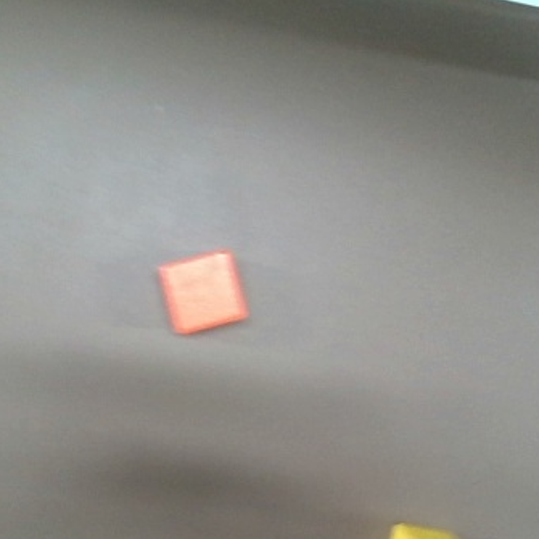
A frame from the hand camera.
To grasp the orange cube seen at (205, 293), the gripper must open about 5.5 cm.
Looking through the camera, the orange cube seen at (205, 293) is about 43.9 cm away.
